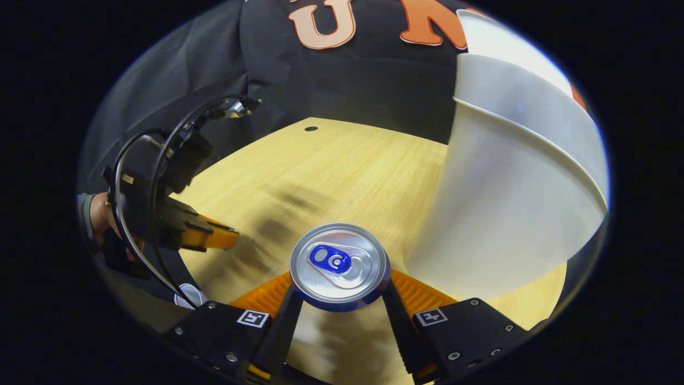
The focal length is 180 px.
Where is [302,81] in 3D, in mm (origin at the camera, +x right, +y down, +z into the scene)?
(-156, -511, 583)

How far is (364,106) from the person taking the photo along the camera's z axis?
0.560 m

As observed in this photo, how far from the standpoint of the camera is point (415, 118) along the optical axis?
1.608 feet

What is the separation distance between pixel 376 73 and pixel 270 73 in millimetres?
403

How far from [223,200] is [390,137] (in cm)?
52.8

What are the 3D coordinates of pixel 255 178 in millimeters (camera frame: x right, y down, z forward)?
(-220, -40, 420)

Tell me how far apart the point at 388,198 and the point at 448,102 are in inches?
14.50

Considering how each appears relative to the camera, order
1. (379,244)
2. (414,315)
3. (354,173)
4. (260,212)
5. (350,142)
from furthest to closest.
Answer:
(350,142), (354,173), (260,212), (379,244), (414,315)

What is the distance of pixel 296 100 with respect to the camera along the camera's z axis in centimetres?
63.7

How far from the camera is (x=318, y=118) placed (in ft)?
2.305

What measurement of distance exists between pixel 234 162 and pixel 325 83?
454 millimetres

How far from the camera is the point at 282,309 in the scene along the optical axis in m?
0.079

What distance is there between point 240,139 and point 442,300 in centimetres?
74.0

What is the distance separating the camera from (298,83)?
1.916ft

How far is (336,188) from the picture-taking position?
38.1 cm

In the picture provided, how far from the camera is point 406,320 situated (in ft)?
0.219

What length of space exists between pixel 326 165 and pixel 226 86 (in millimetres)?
541

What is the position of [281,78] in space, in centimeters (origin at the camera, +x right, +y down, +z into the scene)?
(-23.6, -51.1, 54.2)

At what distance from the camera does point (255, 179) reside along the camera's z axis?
418 mm

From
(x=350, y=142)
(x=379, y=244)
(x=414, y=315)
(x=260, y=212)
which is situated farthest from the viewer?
(x=350, y=142)

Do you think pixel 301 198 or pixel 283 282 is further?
pixel 301 198

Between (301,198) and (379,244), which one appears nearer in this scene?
(379,244)

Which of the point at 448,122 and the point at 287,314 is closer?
the point at 287,314
